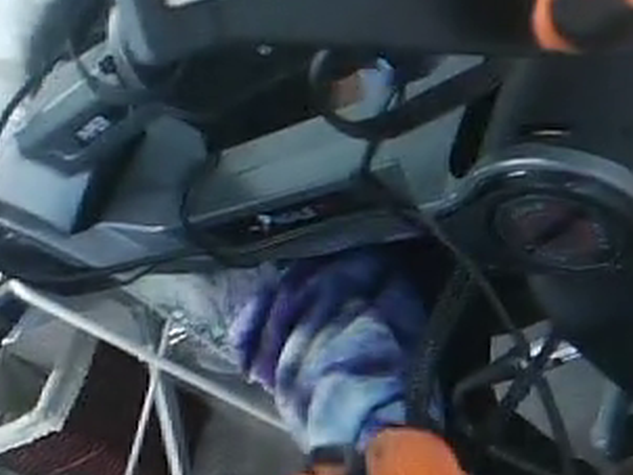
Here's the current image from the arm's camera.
Give the depth of the spot at (139, 109) relative to the camera.
(A) 0.5 feet
(B) 1.5 feet
(C) 0.9 feet
Answer: B
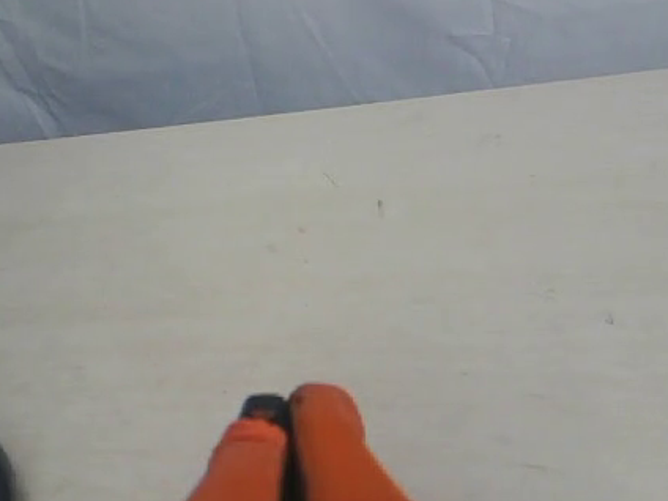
Give the depth of the spot at (446, 303) relative to the camera.
(A) 0.9 feet
(B) 1.4 feet
Answer: B
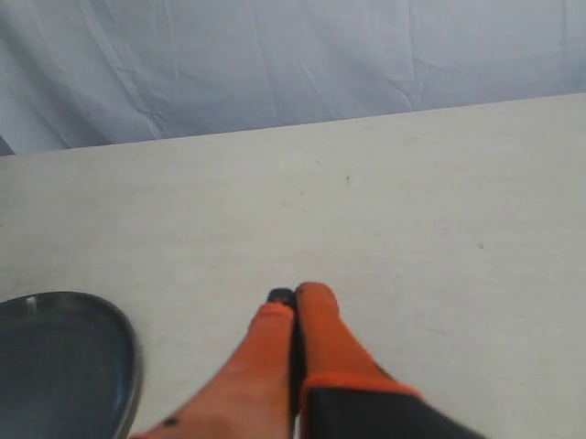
Give the depth of the spot at (215, 74) relative to the camera.
(A) 2.6 feet
(B) 1.0 feet
(C) 0.6 feet
(D) 1.6 feet
Answer: A
